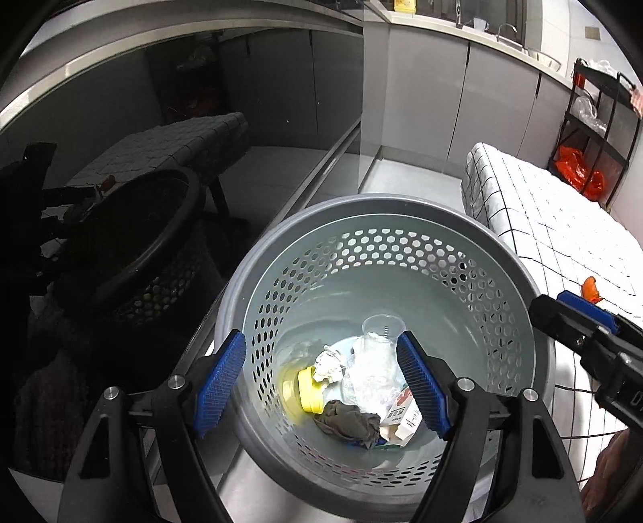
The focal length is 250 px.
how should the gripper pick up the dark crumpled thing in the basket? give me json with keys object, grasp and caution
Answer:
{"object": "dark crumpled item in the basket", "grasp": "reach down from above and pinch a raised fold", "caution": "avoid catching the other trash next to it or bumping the basket wall"}
the depth at the point seen at (402,419)?
Answer:
Approximately 0.252m.
Distance of the grey perforated trash basket seen at (402,209) from the lens?
Answer:
Approximately 0.231m.
i need the depth for the yellow lid seen at (310,389)
Answer:
Approximately 0.314m.
I need to know which is nearer the camera, the spot at (197,198) or the spot at (312,81).
Answer:
The spot at (197,198).
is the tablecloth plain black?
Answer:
no, it's white with a dark grid pattern.
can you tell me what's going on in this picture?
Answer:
a gripper with blue pads is held over a grey perforated basket with some crumpled trash in it, in a kitchen with grey cabinets and a table covered in a white checked cloth.
